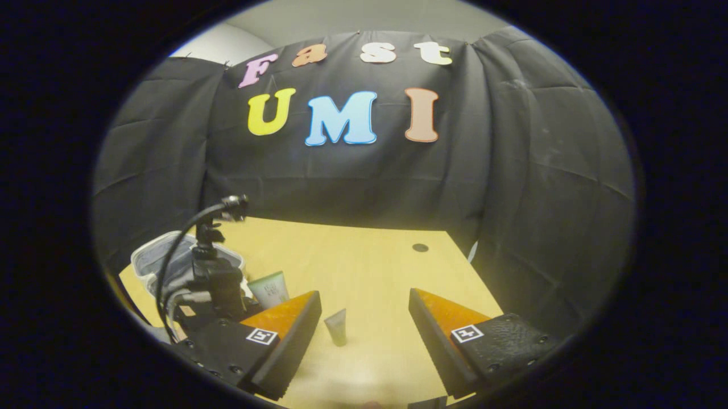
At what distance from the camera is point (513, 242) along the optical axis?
523mm

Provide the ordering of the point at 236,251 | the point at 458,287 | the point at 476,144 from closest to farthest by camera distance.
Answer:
the point at 458,287, the point at 236,251, the point at 476,144

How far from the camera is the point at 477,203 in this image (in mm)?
733

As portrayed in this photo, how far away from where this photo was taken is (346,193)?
2.636 ft

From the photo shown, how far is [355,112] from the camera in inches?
27.61

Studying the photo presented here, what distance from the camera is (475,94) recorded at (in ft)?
1.918

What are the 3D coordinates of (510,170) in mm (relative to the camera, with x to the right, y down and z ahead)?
(592, -181, 551)

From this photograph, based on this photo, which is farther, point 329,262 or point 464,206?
point 464,206

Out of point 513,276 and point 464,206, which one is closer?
point 513,276

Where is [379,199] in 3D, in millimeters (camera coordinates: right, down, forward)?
(59, -50, 795)

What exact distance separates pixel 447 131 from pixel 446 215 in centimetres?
43.9

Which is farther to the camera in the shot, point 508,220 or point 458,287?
point 508,220

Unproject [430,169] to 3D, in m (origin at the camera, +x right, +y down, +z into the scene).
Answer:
(0.280, -0.198, 0.736)

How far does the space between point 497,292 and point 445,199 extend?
541 millimetres

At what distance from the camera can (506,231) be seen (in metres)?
0.569

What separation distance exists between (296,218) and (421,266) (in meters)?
0.655

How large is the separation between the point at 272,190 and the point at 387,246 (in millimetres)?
658

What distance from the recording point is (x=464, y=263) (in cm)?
47.3

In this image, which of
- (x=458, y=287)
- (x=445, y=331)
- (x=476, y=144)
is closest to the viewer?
(x=445, y=331)

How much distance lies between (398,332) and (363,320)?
7.6 centimetres

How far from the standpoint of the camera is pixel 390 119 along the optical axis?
2.275ft

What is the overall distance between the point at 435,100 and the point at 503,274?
35.89 inches

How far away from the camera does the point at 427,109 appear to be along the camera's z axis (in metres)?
0.662
